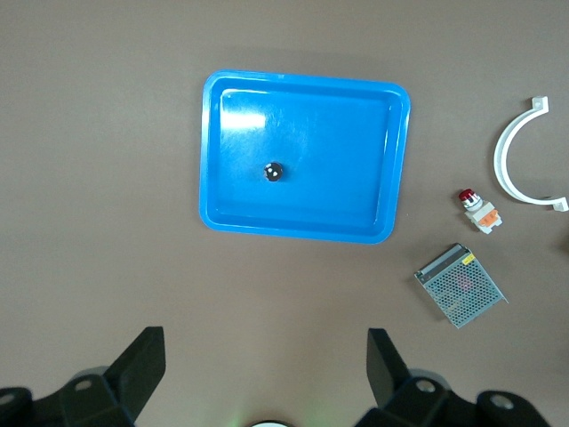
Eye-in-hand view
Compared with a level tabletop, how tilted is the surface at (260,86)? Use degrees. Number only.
63
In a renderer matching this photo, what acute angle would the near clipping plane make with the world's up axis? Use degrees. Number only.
79
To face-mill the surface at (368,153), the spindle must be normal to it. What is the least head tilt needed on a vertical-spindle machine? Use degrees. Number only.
1
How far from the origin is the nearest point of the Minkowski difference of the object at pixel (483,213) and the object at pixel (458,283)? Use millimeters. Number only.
37
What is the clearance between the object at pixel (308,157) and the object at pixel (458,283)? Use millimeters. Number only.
95
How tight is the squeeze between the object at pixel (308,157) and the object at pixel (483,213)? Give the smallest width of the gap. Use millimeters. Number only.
111
